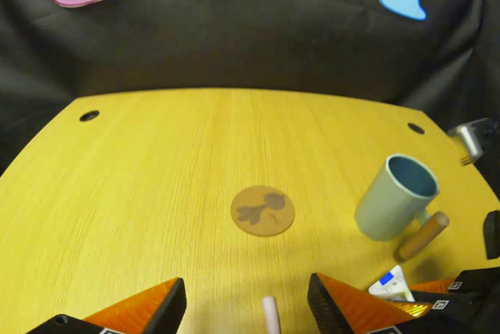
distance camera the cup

20.7 cm

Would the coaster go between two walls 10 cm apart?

yes

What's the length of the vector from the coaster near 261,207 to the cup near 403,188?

16.8 cm

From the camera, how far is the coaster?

29.1 cm

